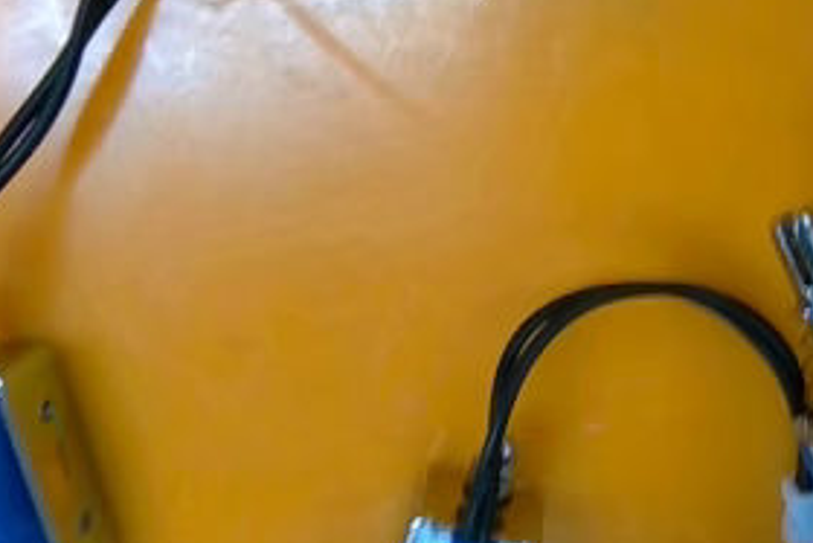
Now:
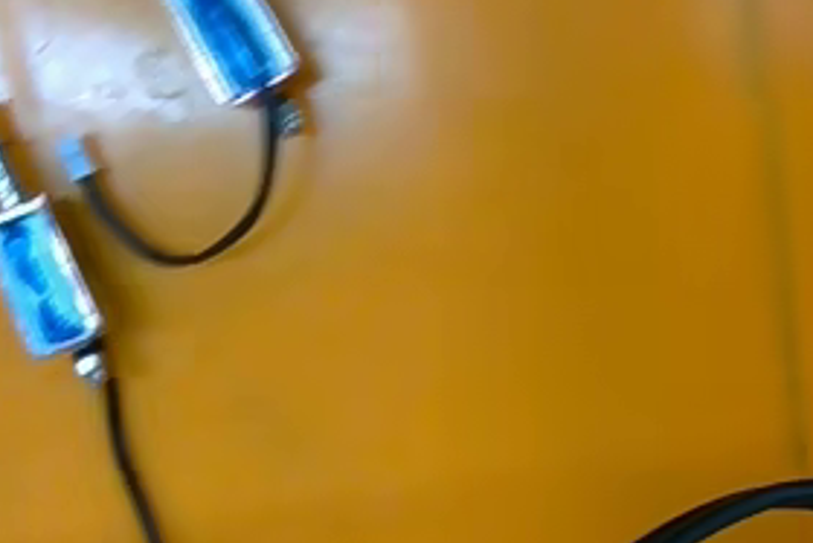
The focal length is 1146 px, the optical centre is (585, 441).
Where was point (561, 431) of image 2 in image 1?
out of view
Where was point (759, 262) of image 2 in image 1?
out of view
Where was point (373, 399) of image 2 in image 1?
out of view
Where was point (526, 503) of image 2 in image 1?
out of view
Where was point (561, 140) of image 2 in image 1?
out of view
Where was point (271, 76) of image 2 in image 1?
out of view
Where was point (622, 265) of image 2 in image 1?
out of view
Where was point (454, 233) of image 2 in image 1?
out of view
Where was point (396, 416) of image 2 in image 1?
out of view
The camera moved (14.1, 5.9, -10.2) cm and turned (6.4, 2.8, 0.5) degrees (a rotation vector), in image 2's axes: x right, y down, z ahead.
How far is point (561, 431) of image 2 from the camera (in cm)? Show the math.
In image 1: out of view, so can't triangulate
Depth ≈ 25.9 cm
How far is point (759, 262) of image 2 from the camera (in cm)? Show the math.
In image 1: out of view, so can't triangulate
Depth ≈ 24.9 cm
